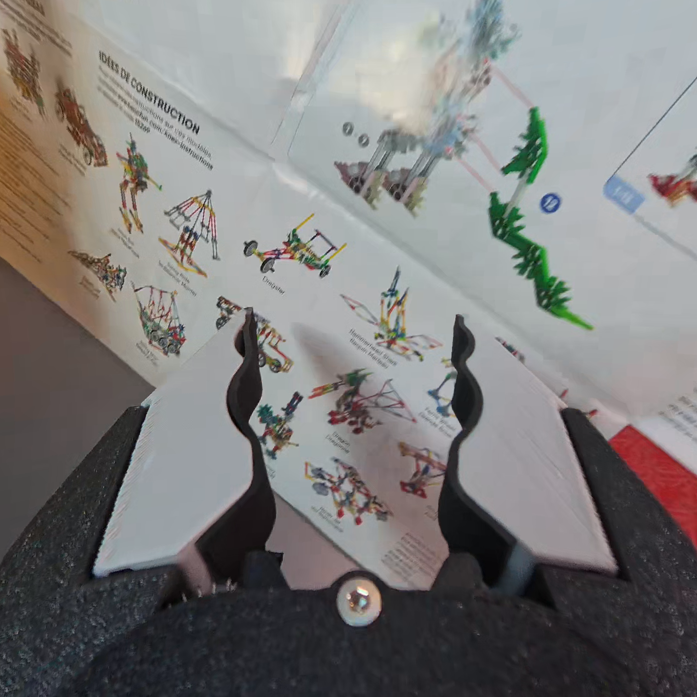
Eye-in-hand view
<question>Say how far the spot at pixel 635,442 is from the spot at pixel 690,433. Answer in inches.</question>
<answer>0.7</answer>
<question>What depth does the camera see the spot at pixel 635,442 at, in inches?</question>
<answer>5.6</answer>
<question>Depth to the spot at pixel 504,52, please. Answer in inches.</question>
<answer>5.1</answer>
<question>How distant is the spot at pixel 98,471 from the spot at pixel 580,391, in inches?</question>
<answer>6.1</answer>
<question>distance the spot at pixel 504,52 and the spot at pixel 481,150
Answer in inches.</question>
<answer>1.2</answer>
<question>How far into the scene is the spot at pixel 98,471, counting from the camera, in inches?</question>
<answer>3.0</answer>
<question>The spot at pixel 95,239 closer than the spot at pixel 580,391?</question>
<answer>No</answer>
<question>Check: the spot at pixel 481,150 nearer than 10 inches to camera?</question>
<answer>Yes</answer>
